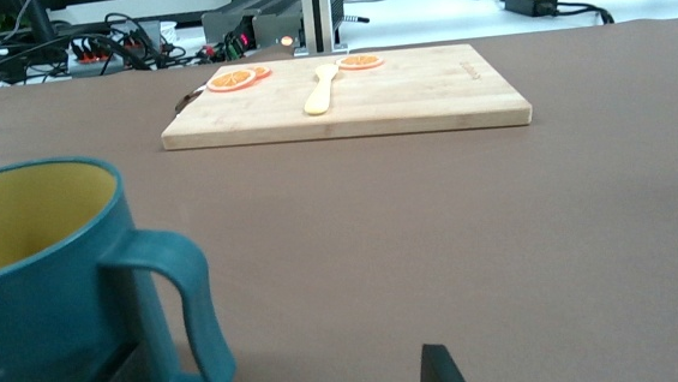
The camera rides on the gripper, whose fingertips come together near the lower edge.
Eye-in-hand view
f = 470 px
Give the along-axis distance from the fingertip plane to the cutting board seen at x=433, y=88. No need to be exact.
=> about 31 centimetres
To get the tool pointing straight at the cutting board, which way do I go and by how much? No need to be exact.
=> right 13 centimetres and up 14 centimetres
Is the cup seen at x=39, y=261 left or right of the gripper, and by how much? No need to be exact.
=> left 6 centimetres
Along the viewing direction, how far away is the cup seen at x=39, y=261? No need to be exact.
=> about 13 centimetres
wrist camera vertical offset from the tool axis to the cup seen at x=39, y=261
No need to be exact.
=> up 5 centimetres
